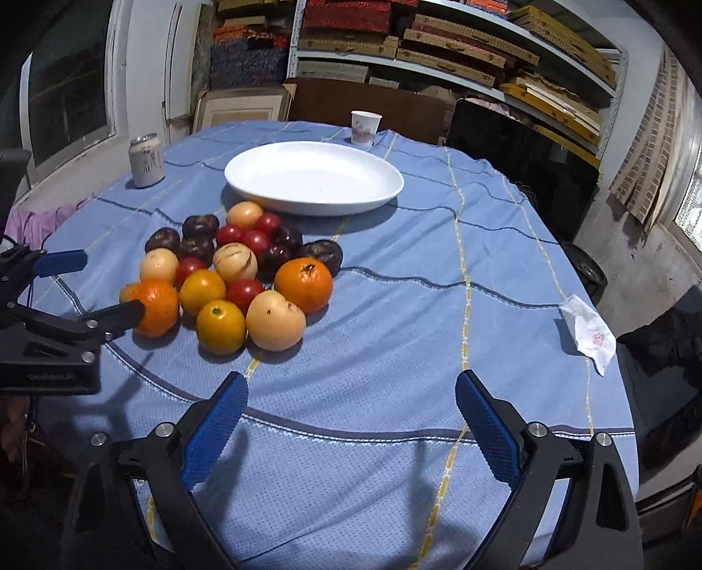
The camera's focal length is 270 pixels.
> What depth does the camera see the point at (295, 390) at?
approx. 16.3 cm
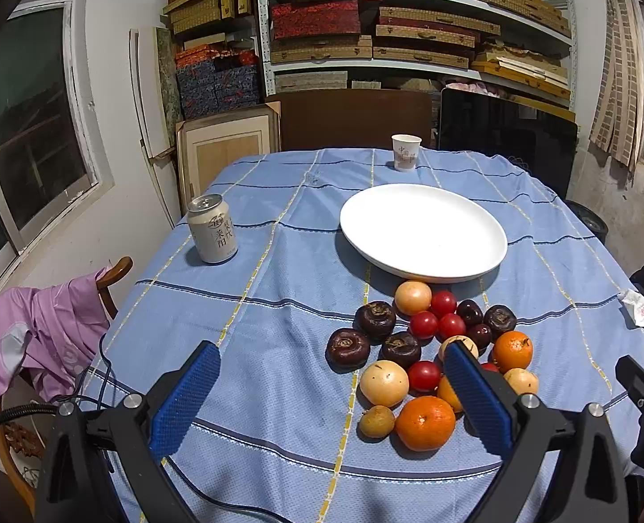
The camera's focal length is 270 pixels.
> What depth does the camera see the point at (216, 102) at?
approx. 136.8 cm
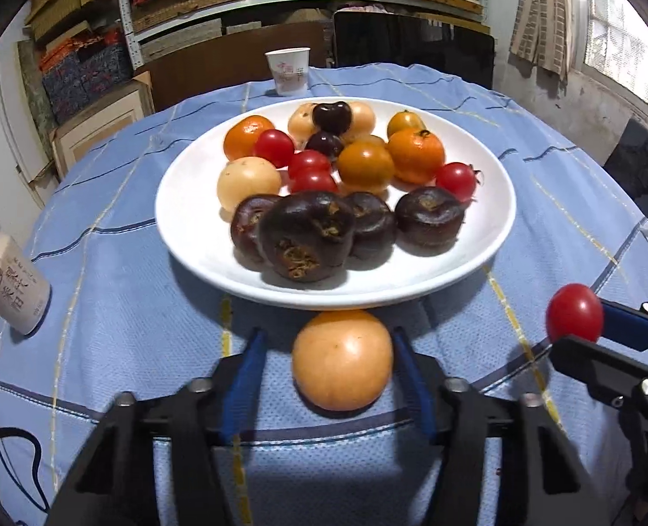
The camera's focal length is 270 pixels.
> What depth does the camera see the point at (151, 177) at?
approx. 24.4 cm
